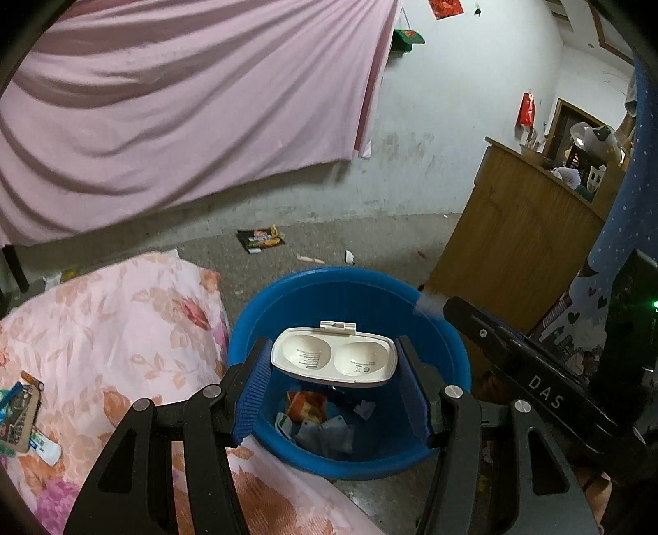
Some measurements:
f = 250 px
[request] Measure the dark wrapper at (260, 239) to the grey floor at (370, 239), straight line. [cm] Return JSON.
[reply] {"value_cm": 58.7}
[request] Please identify which of the grey floor at (370, 239) and the point at (132, 369) is nearest the camera. Return JSON.
[reply] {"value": "point at (132, 369)"}
[request] If I'm looking through this camera, how far away is the white plastic tray at (334, 360)? [cm] Return JSON.
[reply] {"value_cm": 11.1}
[request] Depth estimate for the blue basin at (350, 288), please. [cm] Return JSON.
[reply] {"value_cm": 35.6}
[request] Any idea how far the white plastic tray at (334, 360) is from the point at (269, 247)? [cm] Return JSON.
[reply] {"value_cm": 105.6}
[request] What distance is the dark wrapper at (260, 239) from the camera at? [cm] Return JSON.
[reply] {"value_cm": 113.9}
[request] From where this photo was taken, how far away is the floral cloth at (115, 325)? [cm] Return JSON.
[reply] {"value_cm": 17.0}
